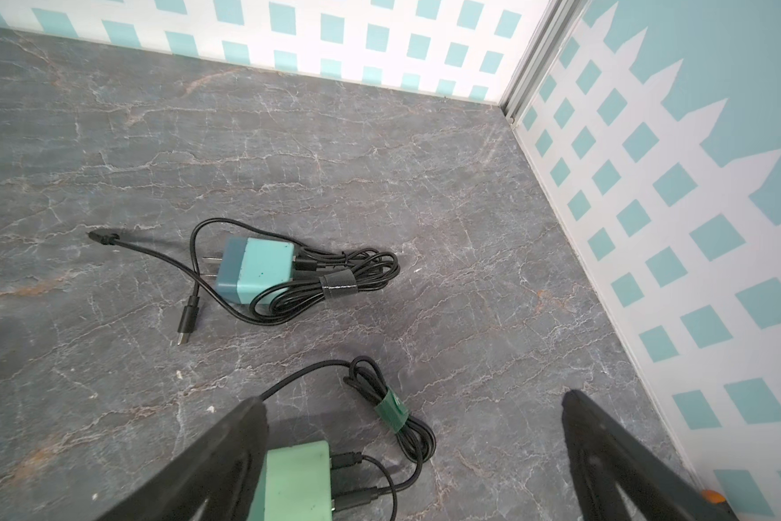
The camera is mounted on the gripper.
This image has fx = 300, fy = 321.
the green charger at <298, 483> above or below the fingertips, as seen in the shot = below
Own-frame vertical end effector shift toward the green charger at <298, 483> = down
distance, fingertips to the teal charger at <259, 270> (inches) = 6.5
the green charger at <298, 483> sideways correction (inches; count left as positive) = +2.4
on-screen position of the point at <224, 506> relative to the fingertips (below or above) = below
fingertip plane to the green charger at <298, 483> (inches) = 1.1
